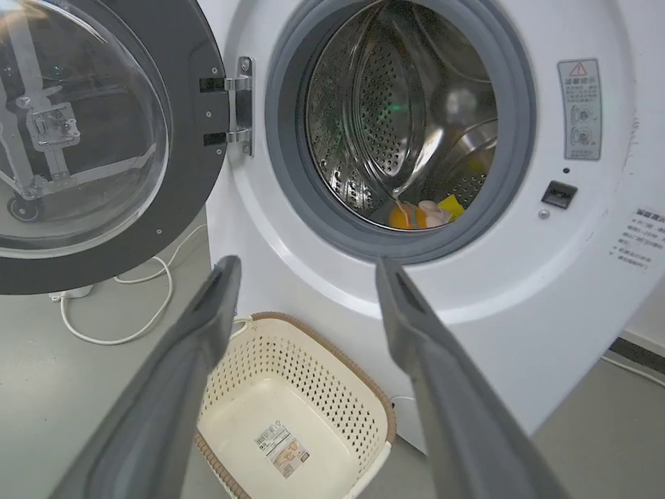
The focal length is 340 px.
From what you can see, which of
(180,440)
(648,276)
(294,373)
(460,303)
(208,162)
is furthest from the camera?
(294,373)

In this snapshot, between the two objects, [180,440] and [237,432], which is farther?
[237,432]

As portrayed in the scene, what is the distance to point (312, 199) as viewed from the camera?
0.53m

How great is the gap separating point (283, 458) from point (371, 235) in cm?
39.2

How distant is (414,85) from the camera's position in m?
0.72

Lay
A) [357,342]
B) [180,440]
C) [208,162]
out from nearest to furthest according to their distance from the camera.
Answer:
[180,440] < [208,162] < [357,342]

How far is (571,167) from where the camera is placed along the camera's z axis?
31.6 cm

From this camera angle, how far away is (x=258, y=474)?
0.52 metres

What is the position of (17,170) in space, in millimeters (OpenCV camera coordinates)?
(-319, -81, 305)

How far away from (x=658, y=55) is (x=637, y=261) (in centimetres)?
15.9

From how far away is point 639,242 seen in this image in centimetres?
29.4

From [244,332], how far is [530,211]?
461 mm

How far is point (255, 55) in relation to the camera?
0.46 m

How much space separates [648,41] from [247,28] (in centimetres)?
42.4

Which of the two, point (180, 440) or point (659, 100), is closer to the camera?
point (180, 440)

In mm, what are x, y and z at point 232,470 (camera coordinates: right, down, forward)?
(-158, 351, 519)

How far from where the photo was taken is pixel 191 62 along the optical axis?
1.348 feet

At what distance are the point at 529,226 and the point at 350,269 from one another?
0.788 feet

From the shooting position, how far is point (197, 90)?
1.422ft

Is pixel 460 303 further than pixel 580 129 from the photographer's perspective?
Yes

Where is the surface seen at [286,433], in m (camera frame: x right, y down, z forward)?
(-0.080, 0.319, 0.583)

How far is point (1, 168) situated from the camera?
0.30m

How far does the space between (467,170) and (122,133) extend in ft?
2.07
